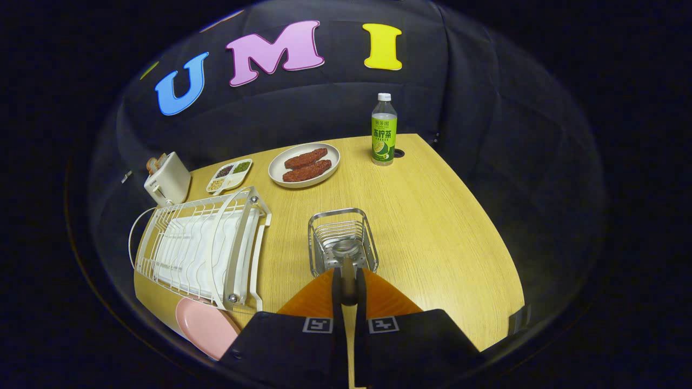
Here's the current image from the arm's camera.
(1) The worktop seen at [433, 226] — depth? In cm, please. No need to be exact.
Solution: about 29cm
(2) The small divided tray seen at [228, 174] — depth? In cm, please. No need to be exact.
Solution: about 46cm
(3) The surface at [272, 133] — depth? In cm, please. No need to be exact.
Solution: about 60cm
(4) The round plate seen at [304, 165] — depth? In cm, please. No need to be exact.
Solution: about 46cm
